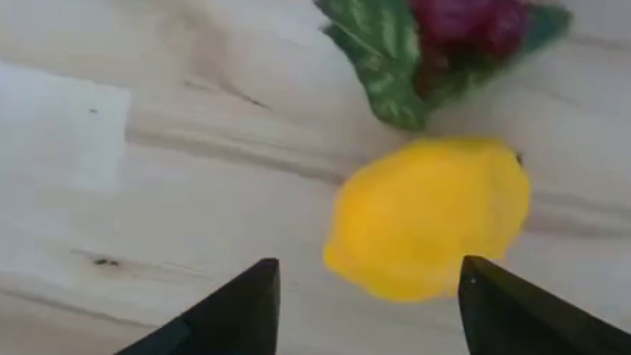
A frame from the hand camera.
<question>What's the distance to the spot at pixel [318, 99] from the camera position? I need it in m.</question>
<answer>roughly 0.180 m</answer>
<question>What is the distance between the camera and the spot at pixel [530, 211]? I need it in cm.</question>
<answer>roughly 17.4 cm</answer>
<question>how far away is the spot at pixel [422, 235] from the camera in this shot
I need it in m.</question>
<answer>roughly 0.135 m</answer>
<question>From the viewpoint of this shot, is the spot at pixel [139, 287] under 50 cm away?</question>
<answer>yes</answer>
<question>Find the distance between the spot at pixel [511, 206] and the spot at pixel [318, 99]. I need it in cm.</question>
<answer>roughly 8.2 cm</answer>
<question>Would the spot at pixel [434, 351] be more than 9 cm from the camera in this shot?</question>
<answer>yes</answer>
